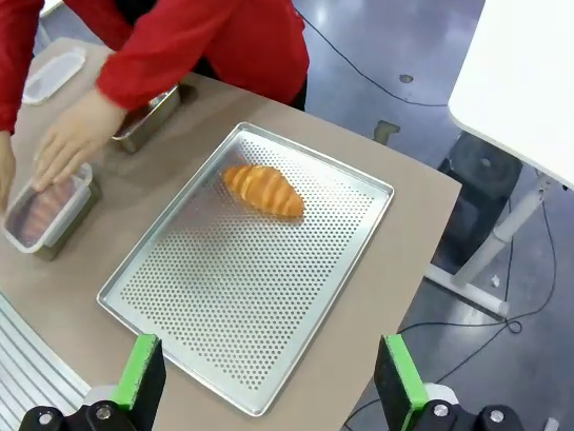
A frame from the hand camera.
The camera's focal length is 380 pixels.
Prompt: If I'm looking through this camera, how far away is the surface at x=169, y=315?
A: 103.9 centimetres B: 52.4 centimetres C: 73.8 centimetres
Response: B

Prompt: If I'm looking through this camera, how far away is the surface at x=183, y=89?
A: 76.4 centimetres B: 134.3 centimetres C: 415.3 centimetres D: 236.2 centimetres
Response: A

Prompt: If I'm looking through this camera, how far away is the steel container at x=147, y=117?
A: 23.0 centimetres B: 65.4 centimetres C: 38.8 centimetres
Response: B

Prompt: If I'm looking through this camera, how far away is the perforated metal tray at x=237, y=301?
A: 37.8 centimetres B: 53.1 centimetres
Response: B

